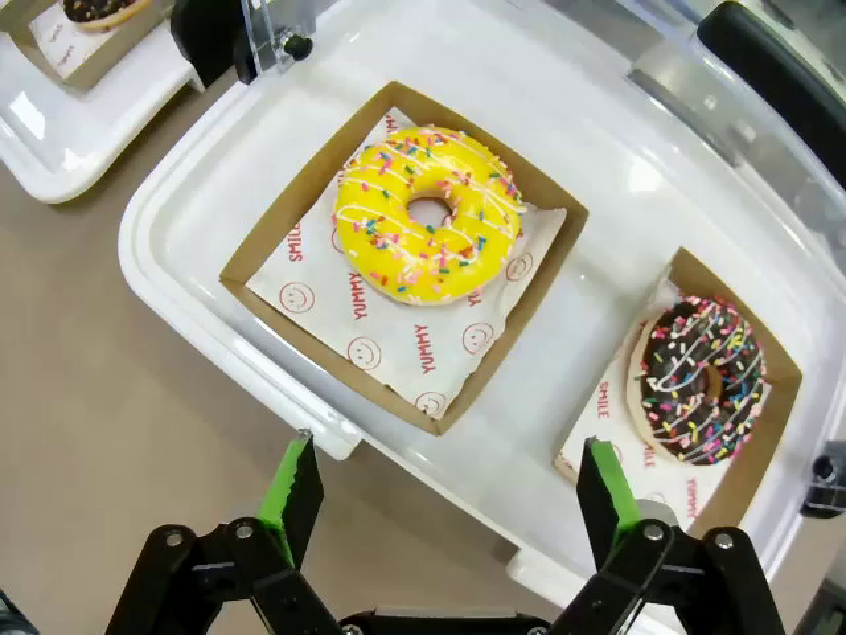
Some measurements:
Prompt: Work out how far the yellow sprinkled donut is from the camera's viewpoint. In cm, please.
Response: 22.0

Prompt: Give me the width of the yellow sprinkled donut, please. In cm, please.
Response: 9.1

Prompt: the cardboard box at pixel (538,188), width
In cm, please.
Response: 13.7

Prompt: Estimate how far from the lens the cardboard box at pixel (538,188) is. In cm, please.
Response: 24.2

